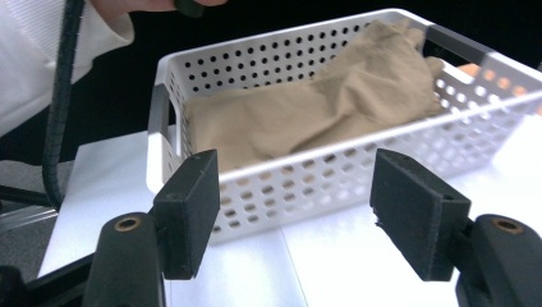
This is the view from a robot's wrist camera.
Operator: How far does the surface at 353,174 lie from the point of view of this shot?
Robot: Roughly 8.1 inches
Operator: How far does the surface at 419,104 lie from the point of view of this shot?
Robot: Roughly 9.7 inches
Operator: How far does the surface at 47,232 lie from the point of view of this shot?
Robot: Roughly 41.3 inches
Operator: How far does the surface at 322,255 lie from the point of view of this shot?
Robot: Roughly 8.3 inches
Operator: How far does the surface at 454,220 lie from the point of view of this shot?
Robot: Roughly 2.7 inches
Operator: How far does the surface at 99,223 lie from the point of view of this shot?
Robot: Roughly 10.1 inches
